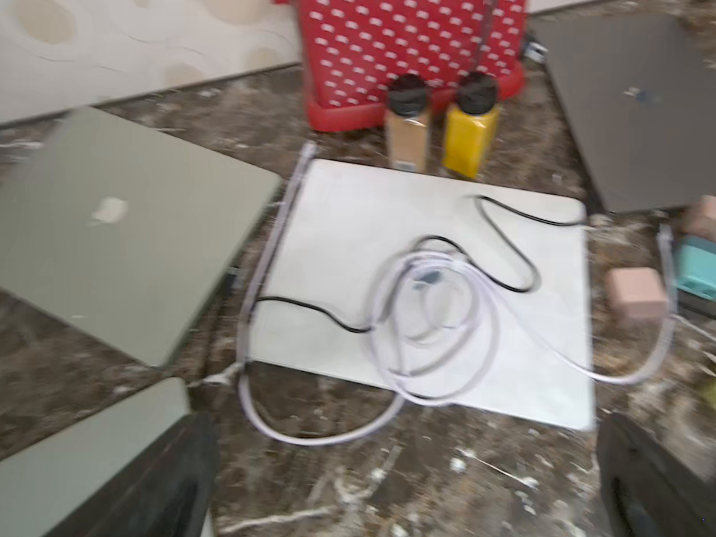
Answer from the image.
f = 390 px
Does the teal charger @ (705, 260) lie left or right of the jaws? Format: JSON Answer: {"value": "right"}
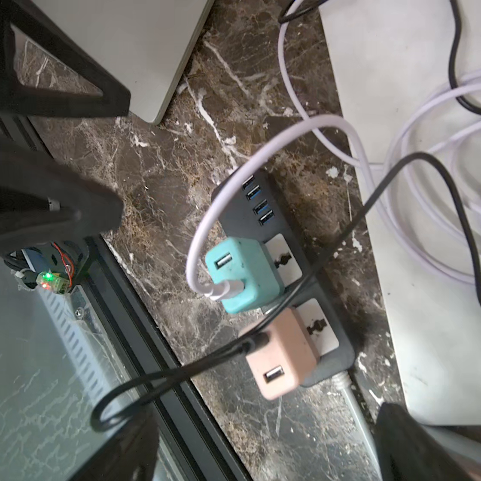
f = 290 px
Does the teal charger @ (240, 258) lie left or right of the jaws? Format: JSON Answer: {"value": "left"}
